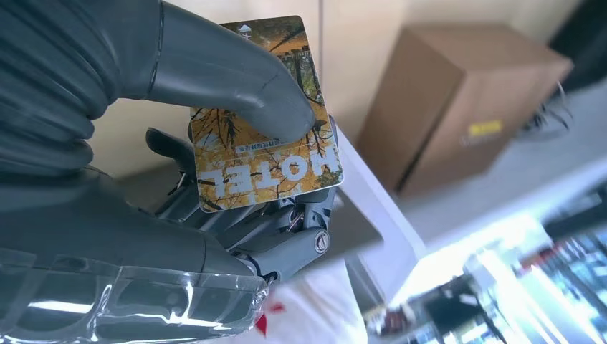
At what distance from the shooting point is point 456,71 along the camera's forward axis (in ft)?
1.241

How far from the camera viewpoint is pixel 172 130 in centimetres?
40.2

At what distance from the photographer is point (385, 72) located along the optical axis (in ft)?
1.577

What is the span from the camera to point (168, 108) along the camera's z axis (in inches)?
14.94
